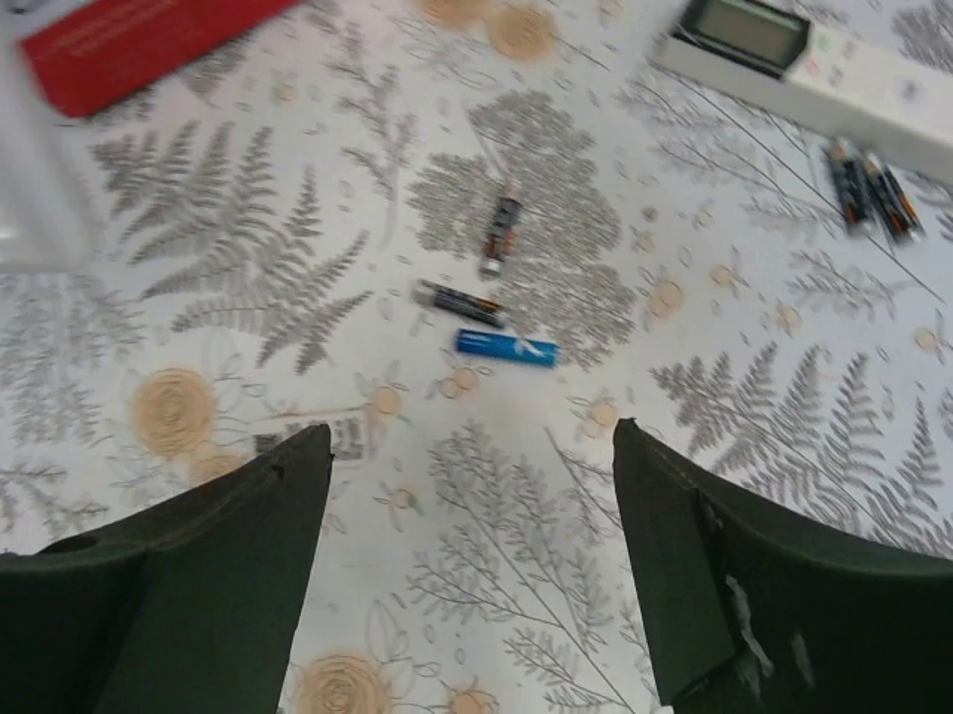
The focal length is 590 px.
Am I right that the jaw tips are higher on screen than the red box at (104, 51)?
no
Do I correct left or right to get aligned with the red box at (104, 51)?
left
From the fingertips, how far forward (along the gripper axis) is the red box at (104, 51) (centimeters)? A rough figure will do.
approx. 19 centimeters
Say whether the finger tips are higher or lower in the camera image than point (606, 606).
higher
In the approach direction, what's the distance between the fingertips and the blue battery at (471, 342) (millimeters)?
approx. 85 millimeters
